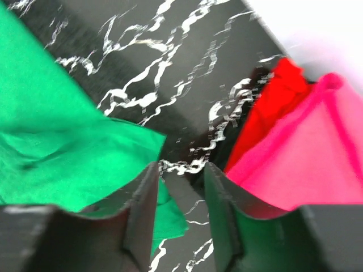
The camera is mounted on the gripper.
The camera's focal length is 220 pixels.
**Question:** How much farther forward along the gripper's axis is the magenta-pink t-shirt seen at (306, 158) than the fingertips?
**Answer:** Roughly 43 millimetres ahead of the tips.

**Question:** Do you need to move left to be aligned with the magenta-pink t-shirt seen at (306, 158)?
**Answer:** no

